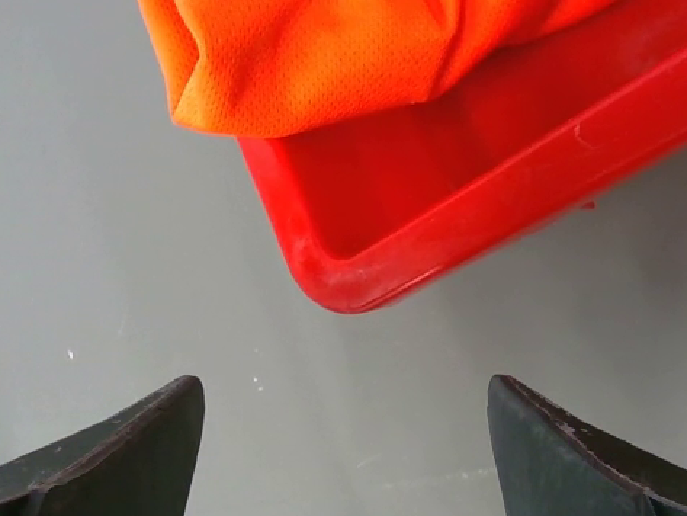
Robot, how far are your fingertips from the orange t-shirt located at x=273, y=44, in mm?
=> about 84 millimeters
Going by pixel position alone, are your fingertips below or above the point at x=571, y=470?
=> above
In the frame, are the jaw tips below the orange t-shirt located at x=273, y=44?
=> yes
